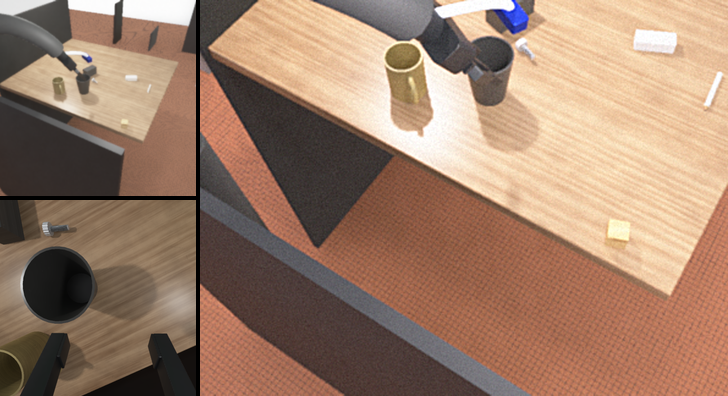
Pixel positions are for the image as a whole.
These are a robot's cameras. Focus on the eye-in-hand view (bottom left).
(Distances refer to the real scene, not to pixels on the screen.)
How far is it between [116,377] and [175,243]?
27.5 cm

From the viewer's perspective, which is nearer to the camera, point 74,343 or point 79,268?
point 79,268

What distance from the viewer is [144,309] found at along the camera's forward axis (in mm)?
245

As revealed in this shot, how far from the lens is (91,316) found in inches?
10.30

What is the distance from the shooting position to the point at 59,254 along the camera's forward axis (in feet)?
0.560

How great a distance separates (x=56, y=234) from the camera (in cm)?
26.6

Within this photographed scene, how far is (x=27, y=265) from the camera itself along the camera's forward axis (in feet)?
0.535

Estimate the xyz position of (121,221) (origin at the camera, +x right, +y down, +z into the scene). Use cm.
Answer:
(4.3, -14.3, 24.5)

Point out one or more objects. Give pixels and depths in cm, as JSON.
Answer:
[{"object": "cup", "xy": [58, 285], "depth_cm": 23.5}, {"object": "mug", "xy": [6, 369], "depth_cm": 24.1}, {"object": "bolt", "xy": [51, 229], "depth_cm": 25.0}]

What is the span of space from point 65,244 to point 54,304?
0.127m

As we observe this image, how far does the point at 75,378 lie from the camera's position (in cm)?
27.2

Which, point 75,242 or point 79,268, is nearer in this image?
point 79,268

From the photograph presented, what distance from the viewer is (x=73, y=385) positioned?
273 mm

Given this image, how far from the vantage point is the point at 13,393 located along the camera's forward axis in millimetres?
197

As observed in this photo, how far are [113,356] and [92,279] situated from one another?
0.175 metres

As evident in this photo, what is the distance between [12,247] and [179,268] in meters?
0.328

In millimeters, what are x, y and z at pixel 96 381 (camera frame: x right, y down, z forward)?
(-3, 167, 266)
